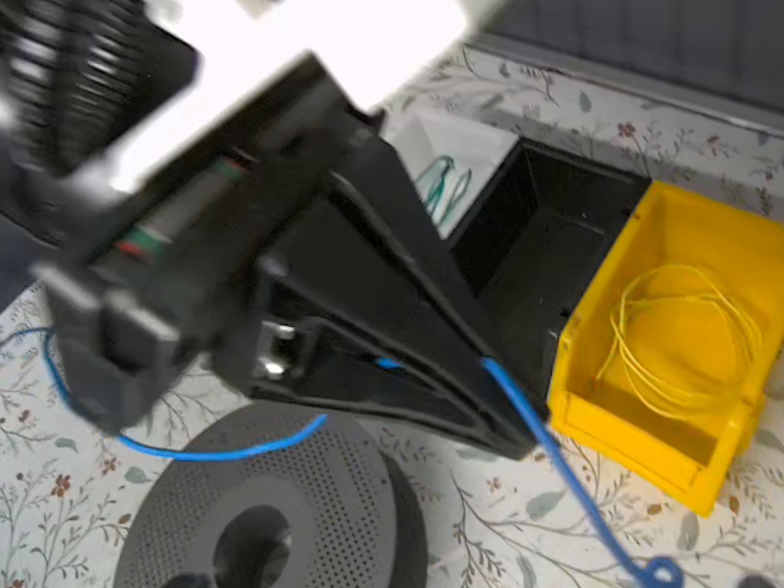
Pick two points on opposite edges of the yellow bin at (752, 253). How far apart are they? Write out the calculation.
Physical size: about 18.2 cm
Edge pixels: (623, 464), (733, 207)
Apparent size = sqrt((733 - 623)^2 + (464 - 207)^2) = 280 px
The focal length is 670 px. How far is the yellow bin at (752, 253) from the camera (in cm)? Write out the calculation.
Depth = focal length * physical size / apparent size = 670 * 18.2 / 280 = 43.5 cm
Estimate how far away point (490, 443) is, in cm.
17.3
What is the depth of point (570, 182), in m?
0.56
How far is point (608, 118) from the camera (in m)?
0.66
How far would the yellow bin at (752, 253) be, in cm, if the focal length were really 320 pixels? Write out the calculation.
Depth = focal length * physical size / apparent size = 320 * 18.2 / 280 = 20.8 cm
